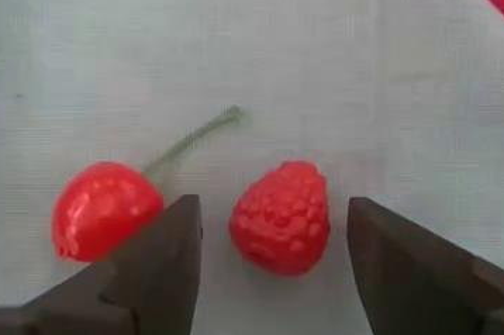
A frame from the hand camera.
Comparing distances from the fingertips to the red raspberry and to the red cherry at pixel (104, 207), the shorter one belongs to the red raspberry.
